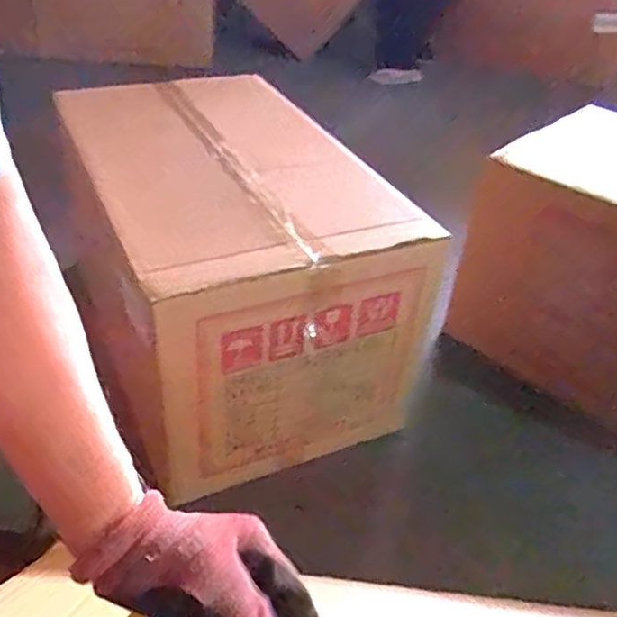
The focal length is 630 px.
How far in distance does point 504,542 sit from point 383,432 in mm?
285

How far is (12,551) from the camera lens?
718mm

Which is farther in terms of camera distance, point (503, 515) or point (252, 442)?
point (503, 515)

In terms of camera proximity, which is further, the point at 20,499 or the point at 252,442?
the point at 252,442

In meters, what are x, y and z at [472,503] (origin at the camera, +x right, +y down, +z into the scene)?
(0.294, 0.351, 1.166)

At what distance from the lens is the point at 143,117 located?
1152 millimetres

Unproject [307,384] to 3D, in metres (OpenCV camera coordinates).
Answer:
(-0.003, 0.115, 0.966)

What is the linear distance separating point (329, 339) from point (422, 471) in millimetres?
403

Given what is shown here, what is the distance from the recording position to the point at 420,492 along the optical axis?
115.6 cm

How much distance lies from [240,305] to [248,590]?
0.52 m

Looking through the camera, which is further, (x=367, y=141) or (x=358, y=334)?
(x=367, y=141)

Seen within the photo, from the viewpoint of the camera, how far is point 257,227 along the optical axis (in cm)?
91.1

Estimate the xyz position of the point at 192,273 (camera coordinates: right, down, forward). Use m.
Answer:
(-0.153, -0.046, 0.819)

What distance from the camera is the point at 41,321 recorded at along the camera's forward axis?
0.32 metres

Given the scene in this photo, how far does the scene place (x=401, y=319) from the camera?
0.99m

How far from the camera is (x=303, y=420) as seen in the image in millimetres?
1009

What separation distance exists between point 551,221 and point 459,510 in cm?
54.3

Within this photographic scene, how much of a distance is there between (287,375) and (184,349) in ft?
0.58

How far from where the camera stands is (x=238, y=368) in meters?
0.90

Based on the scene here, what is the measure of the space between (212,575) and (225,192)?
754mm

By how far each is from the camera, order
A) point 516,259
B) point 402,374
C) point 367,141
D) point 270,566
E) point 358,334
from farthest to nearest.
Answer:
point 367,141
point 516,259
point 402,374
point 358,334
point 270,566

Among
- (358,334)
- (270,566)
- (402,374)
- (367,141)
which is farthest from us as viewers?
(367,141)

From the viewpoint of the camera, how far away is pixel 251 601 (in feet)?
1.00
